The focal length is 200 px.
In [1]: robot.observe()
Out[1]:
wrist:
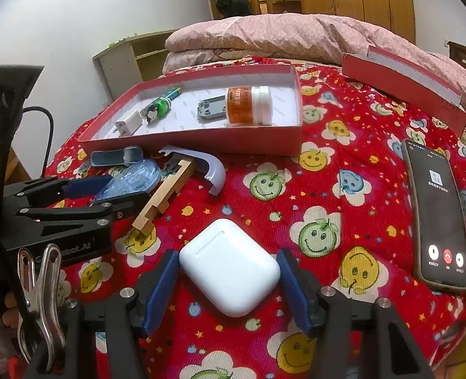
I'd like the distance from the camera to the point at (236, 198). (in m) 0.155 metres
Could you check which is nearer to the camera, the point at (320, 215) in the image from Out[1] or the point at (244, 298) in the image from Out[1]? the point at (244, 298) in the image from Out[1]
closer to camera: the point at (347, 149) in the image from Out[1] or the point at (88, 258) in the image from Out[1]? the point at (88, 258) in the image from Out[1]
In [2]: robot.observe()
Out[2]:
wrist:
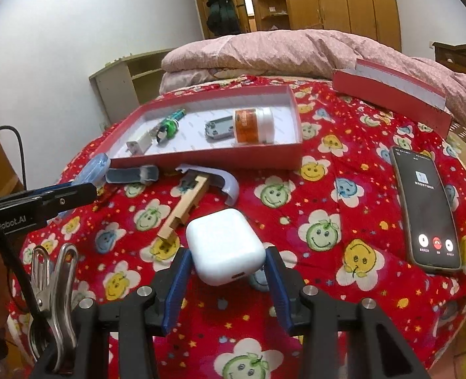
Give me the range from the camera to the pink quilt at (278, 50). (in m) 0.641 metres
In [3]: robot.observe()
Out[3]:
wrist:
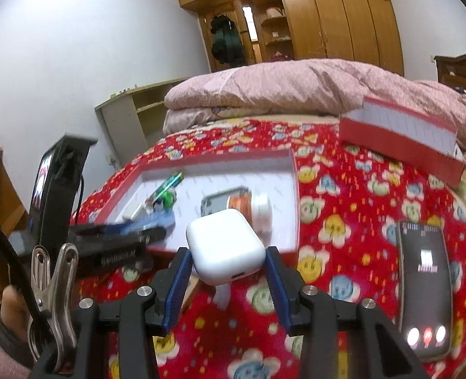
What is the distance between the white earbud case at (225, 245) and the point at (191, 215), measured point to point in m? 0.162 metres
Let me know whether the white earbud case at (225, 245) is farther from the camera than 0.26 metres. no
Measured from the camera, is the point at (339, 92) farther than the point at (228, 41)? no
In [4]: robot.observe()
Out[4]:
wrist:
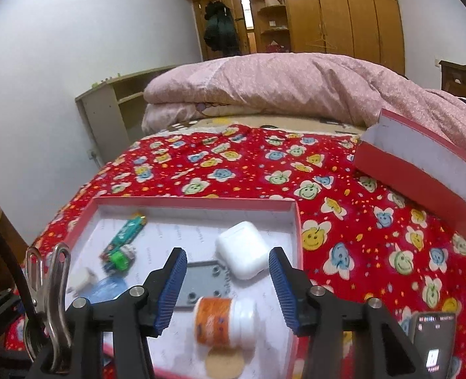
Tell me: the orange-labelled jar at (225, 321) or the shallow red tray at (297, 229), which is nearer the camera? the orange-labelled jar
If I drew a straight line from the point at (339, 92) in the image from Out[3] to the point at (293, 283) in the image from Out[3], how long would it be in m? 0.719 metres
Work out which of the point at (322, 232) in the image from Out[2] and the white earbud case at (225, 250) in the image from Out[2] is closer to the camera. the white earbud case at (225, 250) in the image from Out[2]
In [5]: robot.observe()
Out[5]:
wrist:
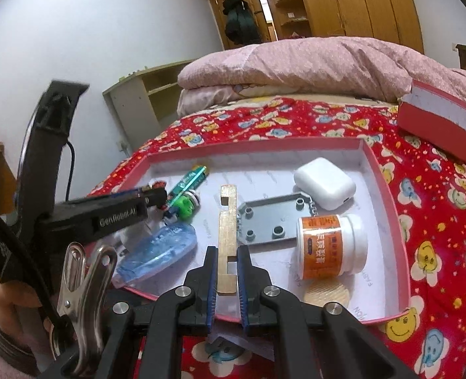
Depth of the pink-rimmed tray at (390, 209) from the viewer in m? 0.117 metres
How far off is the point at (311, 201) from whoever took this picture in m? 0.166 metres
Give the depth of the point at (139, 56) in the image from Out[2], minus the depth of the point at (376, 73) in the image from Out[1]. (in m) 0.872 metres
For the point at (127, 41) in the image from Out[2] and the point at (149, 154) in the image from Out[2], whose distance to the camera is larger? the point at (127, 41) in the image from Out[2]
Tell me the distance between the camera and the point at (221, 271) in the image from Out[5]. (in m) 0.108 metres
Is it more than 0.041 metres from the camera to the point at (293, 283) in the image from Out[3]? yes
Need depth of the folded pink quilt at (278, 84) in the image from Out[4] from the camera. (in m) 0.574 metres
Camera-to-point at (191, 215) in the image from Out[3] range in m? 0.265 metres
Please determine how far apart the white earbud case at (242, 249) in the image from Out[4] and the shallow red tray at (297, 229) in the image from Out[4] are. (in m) 0.055 metres
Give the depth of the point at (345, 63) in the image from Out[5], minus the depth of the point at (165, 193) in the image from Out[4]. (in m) 0.182 metres
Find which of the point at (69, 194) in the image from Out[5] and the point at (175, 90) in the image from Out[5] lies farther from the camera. the point at (175, 90) in the image from Out[5]
